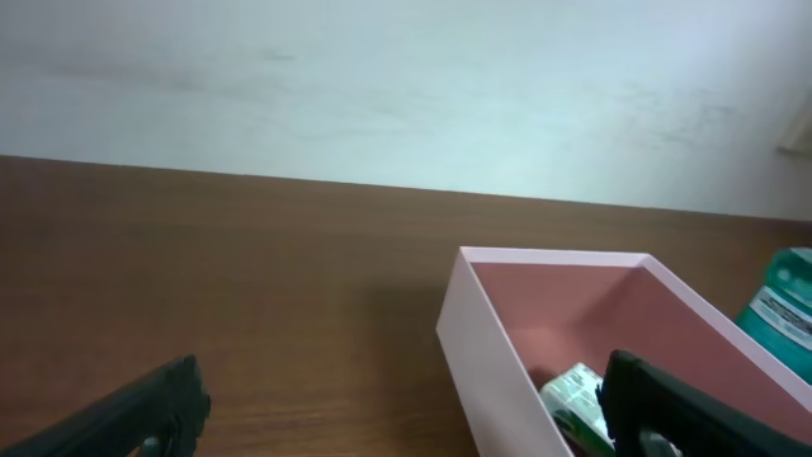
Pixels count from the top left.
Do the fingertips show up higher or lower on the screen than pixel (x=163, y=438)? higher
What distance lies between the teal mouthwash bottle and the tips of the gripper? ~0.404 metres
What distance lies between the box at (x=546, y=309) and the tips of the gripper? ~0.328 metres
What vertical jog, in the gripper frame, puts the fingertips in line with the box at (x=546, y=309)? down by 0.168 metres
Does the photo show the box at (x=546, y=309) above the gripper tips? yes
